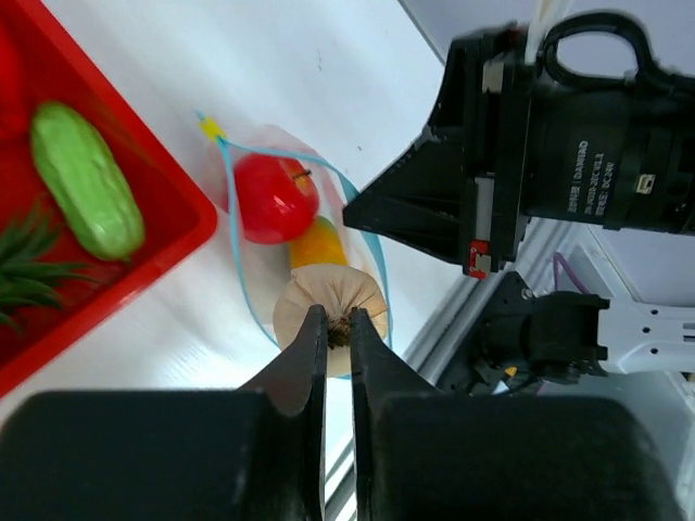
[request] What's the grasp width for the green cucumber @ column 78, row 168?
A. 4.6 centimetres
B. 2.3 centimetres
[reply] A
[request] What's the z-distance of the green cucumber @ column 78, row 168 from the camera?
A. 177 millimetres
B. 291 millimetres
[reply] B
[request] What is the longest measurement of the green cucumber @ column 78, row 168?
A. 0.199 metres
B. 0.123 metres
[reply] B
